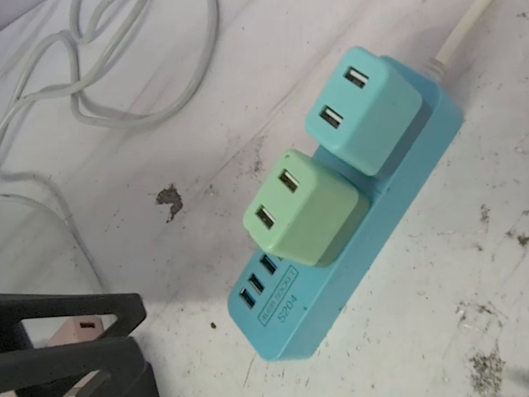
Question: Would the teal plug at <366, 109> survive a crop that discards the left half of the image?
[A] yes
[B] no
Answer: A

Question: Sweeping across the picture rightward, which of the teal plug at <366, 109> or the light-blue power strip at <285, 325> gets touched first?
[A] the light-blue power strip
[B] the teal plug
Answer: A

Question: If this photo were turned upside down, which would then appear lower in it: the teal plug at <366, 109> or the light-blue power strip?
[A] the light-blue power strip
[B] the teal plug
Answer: B

